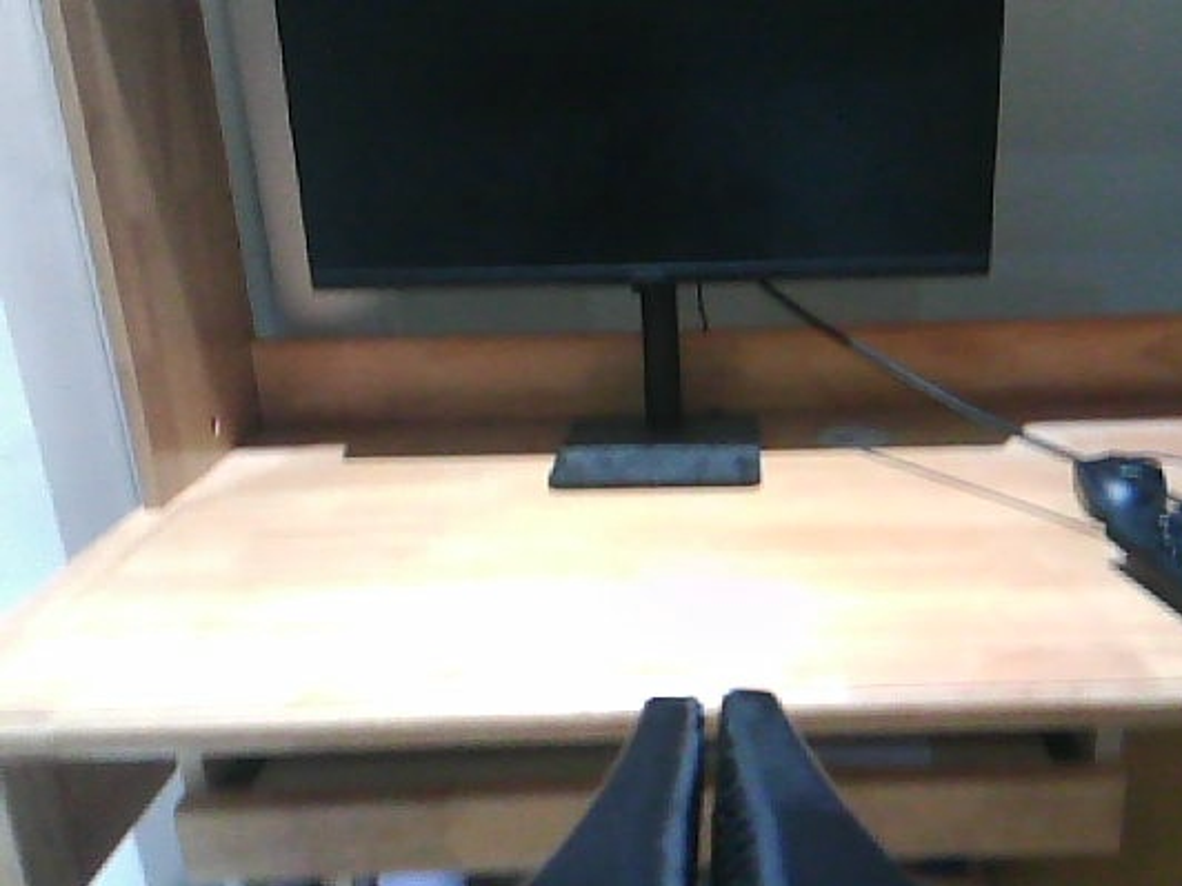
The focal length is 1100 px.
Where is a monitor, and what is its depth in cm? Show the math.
Location: (632, 132)
Endpoints: (305, 233), (992, 233)
Apparent size = 992 - 305 = 687 px
Physical size ≈ 53.0 cm
Distance = focal length · physical size / apparent size = 1100 · 53.0 / 687 = 84.9 cm
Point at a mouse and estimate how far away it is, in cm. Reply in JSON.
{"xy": [1123, 478], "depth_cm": 78.5}
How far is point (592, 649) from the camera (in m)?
0.630
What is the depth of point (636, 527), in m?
0.796
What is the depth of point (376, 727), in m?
0.577
